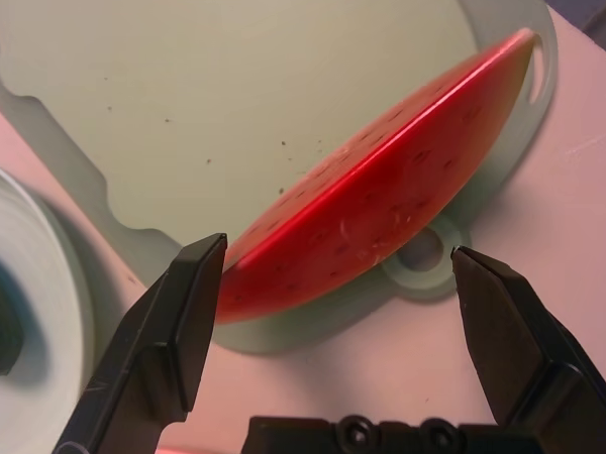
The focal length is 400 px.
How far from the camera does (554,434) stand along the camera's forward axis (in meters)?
0.078

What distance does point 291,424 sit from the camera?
60 mm

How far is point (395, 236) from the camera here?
0.471 ft

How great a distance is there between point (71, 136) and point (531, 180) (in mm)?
231

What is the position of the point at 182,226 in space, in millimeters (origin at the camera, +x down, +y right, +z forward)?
(0, -61, 202)

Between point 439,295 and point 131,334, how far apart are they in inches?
5.21

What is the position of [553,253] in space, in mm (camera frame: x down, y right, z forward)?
(11, 105, 164)

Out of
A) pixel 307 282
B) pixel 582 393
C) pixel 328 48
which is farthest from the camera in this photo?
pixel 328 48

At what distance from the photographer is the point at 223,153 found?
19.8 centimetres

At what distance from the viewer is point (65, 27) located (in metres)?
0.221

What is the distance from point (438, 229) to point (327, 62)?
0.303ft

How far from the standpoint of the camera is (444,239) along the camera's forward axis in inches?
6.42

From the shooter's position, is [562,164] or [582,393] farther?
[562,164]

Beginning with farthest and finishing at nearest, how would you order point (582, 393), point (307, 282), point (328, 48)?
1. point (328, 48)
2. point (307, 282)
3. point (582, 393)

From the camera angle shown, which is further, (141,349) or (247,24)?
(247,24)

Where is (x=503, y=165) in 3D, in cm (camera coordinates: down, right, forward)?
(-2.6, 8.5, 16.9)

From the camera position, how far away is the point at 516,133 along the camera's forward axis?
16.8 centimetres

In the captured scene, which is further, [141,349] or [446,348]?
[446,348]

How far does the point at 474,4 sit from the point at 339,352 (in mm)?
164

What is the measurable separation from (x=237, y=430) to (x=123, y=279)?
9.7 centimetres

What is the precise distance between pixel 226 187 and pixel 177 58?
0.237 feet

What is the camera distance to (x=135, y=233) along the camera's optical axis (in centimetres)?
20.9

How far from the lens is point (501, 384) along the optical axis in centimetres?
9.1
